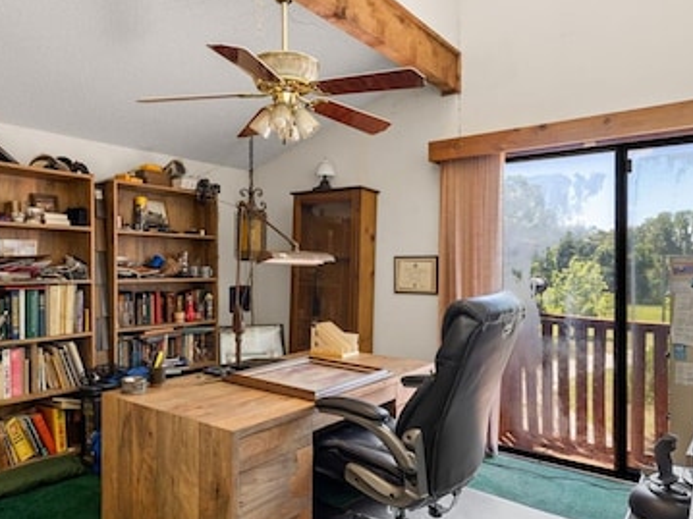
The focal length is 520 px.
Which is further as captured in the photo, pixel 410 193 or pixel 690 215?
pixel 410 193

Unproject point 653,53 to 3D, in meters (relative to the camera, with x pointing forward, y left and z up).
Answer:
(3.05, -1.70, 1.15)

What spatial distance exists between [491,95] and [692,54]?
3.53 feet

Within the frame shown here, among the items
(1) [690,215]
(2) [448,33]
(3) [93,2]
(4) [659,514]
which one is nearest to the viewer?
(4) [659,514]

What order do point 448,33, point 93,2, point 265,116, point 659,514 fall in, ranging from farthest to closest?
point 448,33 > point 93,2 > point 265,116 > point 659,514

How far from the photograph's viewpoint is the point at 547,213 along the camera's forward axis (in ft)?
11.4

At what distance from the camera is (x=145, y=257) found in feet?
12.9

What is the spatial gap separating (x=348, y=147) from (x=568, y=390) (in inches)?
92.7

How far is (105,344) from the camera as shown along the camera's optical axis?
352 cm

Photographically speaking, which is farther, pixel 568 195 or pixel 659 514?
pixel 568 195

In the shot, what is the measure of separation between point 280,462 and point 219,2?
2.26 meters

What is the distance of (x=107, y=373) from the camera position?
335 cm

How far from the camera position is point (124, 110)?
10.8 feet

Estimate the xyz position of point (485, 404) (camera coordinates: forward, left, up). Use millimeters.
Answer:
(2021, -528, -562)

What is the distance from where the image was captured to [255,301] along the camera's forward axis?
4.64 meters

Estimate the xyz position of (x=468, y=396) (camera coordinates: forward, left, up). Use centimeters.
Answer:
(184, -42, -49)

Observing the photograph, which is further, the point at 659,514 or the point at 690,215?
the point at 690,215

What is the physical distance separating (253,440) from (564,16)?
3112mm

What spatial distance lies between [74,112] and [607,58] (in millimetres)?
3246

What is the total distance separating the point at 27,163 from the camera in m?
3.15

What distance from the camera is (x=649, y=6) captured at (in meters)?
3.07

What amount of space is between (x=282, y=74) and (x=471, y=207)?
1973mm

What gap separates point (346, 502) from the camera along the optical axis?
2697 mm
